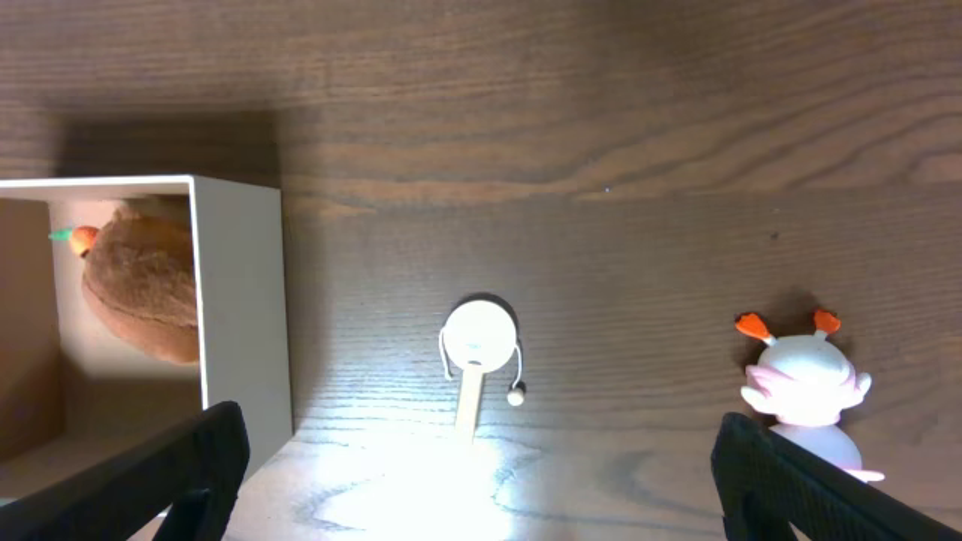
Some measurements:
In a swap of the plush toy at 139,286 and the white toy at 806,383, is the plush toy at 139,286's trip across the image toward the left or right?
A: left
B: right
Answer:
B
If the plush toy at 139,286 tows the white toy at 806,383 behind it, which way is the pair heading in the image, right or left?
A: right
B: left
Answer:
B
